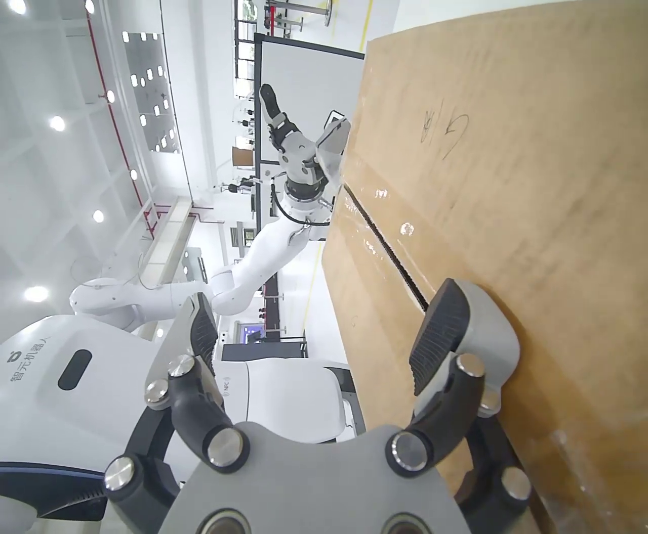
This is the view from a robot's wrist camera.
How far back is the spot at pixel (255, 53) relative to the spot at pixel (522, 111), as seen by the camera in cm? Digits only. 60.4
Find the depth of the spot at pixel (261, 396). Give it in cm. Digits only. 42.9
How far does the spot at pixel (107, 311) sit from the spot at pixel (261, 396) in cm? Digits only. 38.4
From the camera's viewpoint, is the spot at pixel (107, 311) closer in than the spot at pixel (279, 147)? no
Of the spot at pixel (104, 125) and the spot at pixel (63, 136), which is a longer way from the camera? spot at pixel (104, 125)
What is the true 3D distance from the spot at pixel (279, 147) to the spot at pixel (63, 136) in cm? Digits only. 505.5
